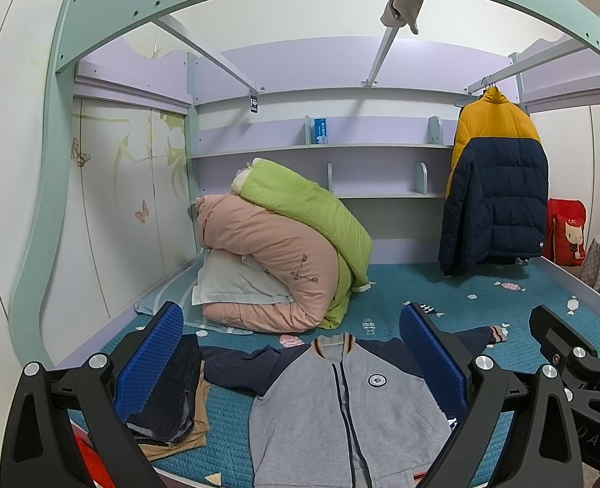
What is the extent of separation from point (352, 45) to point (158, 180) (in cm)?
116.1

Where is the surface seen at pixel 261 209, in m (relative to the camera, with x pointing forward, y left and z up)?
(0.915, 0.130, 0.116)

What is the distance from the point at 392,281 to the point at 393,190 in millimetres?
441

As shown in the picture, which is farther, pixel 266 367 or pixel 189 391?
pixel 266 367

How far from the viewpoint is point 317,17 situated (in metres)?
1.05

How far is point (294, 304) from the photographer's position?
883 millimetres

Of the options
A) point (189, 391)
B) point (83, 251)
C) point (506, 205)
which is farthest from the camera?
point (506, 205)

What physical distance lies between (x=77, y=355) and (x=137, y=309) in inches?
13.60

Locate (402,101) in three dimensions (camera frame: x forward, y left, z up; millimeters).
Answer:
(1157, -524, 703)

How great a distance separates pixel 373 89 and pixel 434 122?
0.35 m

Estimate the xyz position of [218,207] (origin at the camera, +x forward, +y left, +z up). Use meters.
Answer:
(0.915, 0.287, 0.127)

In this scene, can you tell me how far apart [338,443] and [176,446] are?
0.35 meters

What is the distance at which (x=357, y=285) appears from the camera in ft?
3.55

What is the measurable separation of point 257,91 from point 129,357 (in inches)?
54.36

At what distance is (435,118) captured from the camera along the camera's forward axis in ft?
3.52

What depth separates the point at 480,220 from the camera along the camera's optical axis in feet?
3.11

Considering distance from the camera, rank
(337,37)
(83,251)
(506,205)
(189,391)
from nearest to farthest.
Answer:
1. (189,391)
2. (83,251)
3. (506,205)
4. (337,37)

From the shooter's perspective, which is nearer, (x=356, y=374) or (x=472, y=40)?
(x=356, y=374)

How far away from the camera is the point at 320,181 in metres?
1.29

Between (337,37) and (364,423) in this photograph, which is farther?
(337,37)

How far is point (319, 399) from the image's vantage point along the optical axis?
2.004 ft

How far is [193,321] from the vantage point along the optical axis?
0.93 meters

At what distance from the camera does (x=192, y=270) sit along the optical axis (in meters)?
1.20
